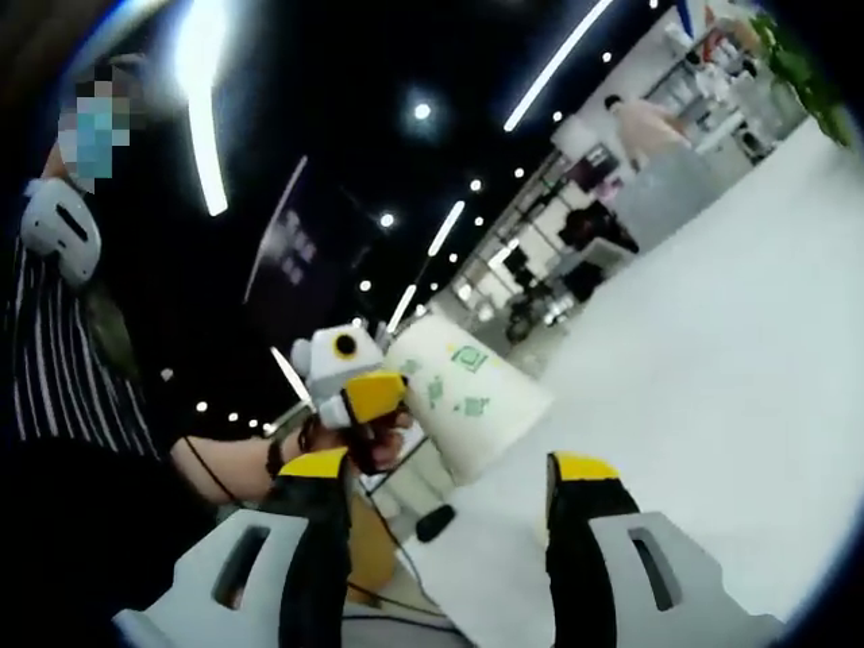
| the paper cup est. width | 52 mm |
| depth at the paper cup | 129 mm |
